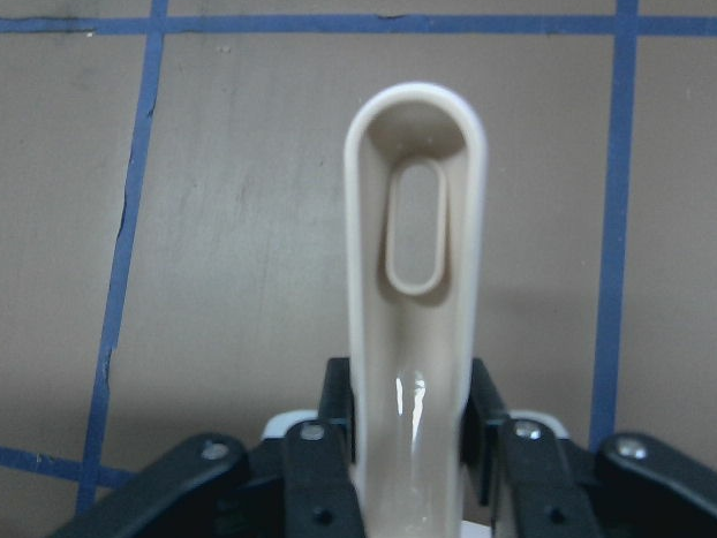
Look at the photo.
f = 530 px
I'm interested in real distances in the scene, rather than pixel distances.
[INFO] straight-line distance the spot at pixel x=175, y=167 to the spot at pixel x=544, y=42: 0.207 metres.
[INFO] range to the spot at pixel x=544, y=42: 0.268 metres.
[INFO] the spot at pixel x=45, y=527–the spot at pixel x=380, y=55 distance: 0.303 metres.
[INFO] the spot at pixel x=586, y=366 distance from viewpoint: 0.239 metres.
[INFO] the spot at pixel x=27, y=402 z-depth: 0.292 metres.
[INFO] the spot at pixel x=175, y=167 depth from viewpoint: 0.300 metres.
